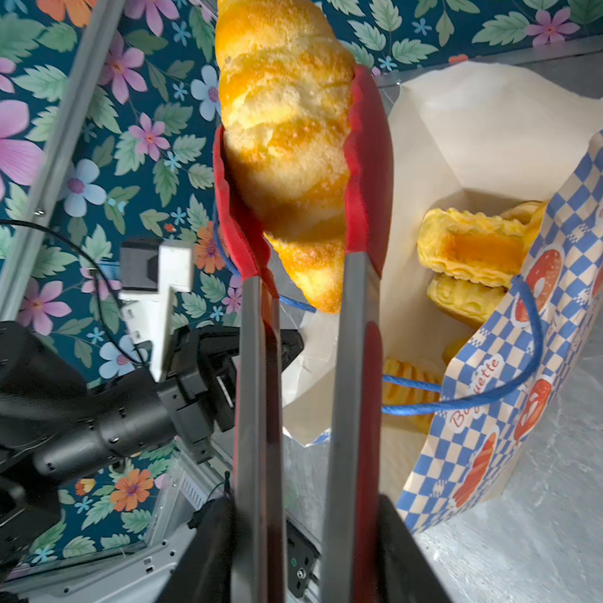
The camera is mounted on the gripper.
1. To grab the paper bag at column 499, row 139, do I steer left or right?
right
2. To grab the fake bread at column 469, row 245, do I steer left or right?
right
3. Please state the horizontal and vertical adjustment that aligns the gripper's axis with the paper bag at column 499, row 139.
right: 161mm and up: 66mm
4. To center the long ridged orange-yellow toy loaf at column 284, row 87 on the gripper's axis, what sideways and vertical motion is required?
left: 4mm and up: 93mm
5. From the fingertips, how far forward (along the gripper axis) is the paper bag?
252mm
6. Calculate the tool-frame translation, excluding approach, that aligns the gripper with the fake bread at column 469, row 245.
right: 169mm and down: 26mm
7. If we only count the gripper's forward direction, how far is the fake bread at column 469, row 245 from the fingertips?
282mm
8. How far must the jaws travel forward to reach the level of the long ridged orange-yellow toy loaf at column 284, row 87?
86mm
